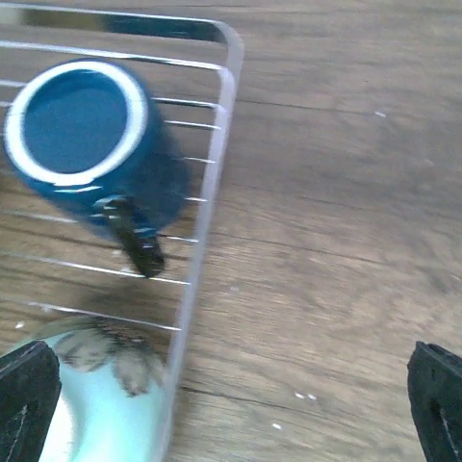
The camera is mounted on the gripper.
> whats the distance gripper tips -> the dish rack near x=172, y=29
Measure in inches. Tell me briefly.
7.4 inches.
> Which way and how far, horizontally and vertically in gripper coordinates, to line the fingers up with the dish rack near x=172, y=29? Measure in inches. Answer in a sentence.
It's 1.3 inches left and 3.4 inches up.
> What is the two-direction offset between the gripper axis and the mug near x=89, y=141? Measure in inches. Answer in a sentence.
Shift 2.9 inches left and 1.3 inches up.
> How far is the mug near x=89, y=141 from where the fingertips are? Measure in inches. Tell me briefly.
5.5 inches.
